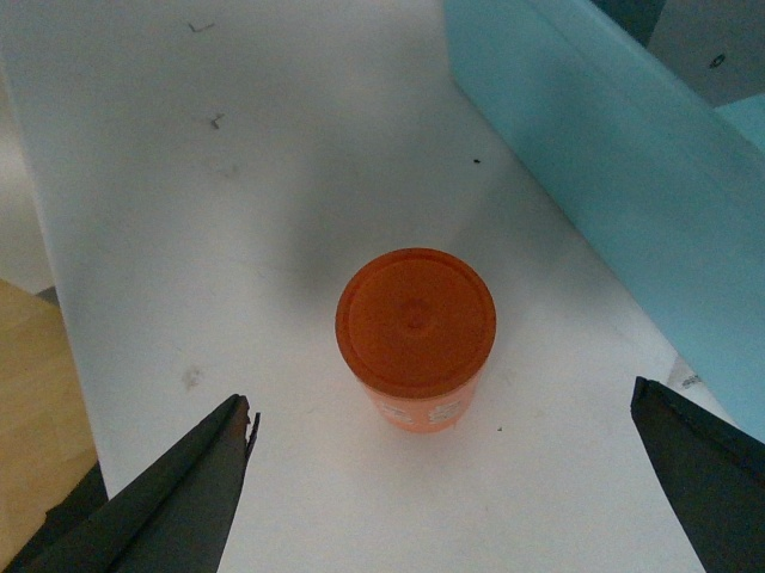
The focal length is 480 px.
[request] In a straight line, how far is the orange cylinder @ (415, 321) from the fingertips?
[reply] 3.5 centimeters
